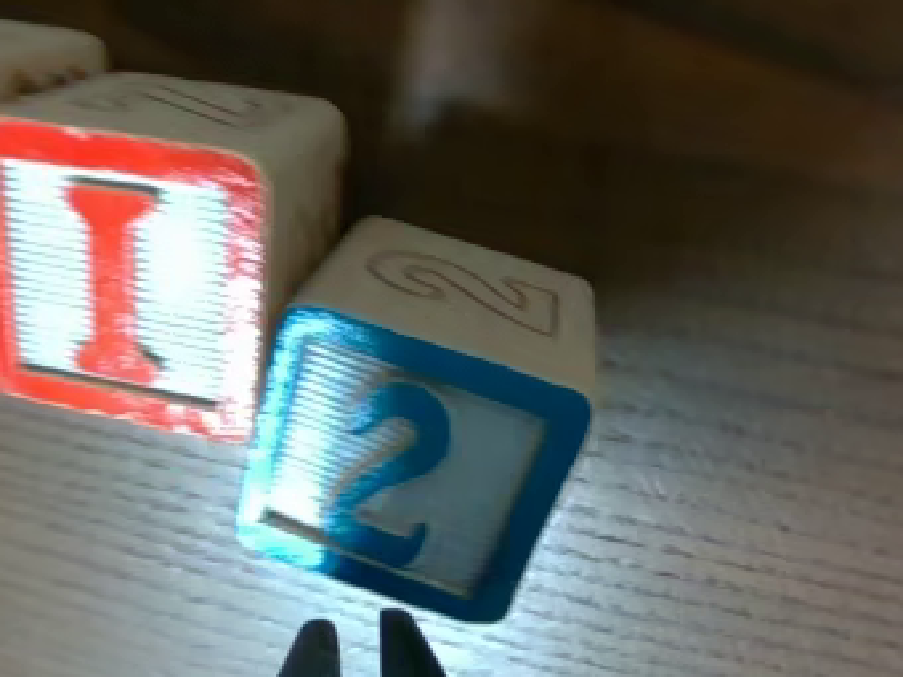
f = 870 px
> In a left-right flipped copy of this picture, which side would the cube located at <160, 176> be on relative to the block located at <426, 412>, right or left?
right
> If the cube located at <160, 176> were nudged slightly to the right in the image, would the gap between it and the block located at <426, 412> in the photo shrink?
yes
